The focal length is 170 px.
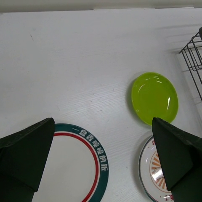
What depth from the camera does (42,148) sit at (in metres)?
0.13

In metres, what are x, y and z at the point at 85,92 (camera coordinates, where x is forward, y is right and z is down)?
(0.392, -0.036, -0.020)

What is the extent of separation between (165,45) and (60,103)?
37.3 centimetres

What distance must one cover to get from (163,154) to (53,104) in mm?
289

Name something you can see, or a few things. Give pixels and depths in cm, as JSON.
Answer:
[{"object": "sunburst plate", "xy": [151, 166], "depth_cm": 39.6}, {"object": "green-and-red rimmed plate", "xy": [75, 168], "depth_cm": 34.2}, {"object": "lime green plate", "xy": [154, 97], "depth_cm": 44.5}]

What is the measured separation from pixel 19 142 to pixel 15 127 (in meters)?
0.27

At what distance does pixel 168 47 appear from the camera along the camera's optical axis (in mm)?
516

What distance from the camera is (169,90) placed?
1.510 feet

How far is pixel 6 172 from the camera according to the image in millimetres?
84

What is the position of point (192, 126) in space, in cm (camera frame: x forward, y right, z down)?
(47.1, 27.1, 7.6)

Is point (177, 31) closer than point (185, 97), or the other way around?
point (185, 97)

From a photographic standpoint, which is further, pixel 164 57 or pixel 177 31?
pixel 177 31

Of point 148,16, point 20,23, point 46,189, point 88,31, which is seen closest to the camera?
point 46,189

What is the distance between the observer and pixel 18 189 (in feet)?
0.31

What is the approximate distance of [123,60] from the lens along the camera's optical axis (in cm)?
44.8

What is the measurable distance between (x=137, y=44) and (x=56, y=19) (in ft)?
0.75

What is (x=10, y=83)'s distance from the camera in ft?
1.14

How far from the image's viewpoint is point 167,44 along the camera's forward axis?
1.698ft
